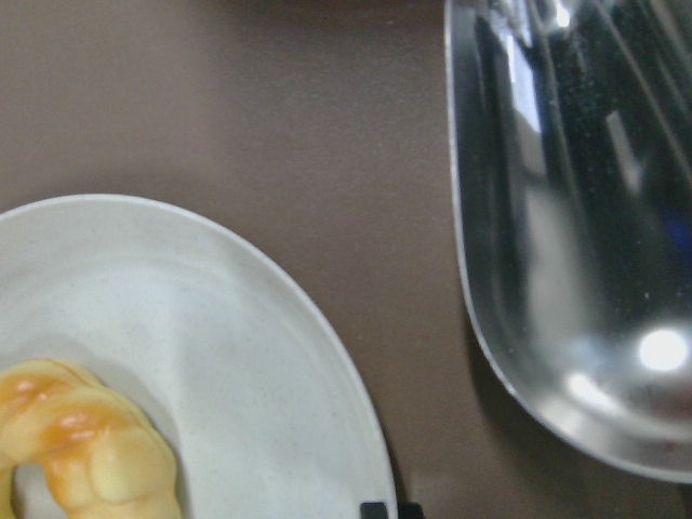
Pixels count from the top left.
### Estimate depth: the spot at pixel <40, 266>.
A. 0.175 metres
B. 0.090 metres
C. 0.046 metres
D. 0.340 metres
A

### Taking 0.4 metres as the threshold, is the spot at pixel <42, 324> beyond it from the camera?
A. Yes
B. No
B

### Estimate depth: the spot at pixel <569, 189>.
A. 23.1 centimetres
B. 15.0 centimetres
B

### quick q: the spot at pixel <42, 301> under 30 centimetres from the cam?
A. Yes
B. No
A

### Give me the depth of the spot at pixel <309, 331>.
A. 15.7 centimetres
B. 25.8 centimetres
A

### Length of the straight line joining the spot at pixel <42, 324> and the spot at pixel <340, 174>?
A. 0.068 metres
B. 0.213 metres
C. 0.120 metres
C

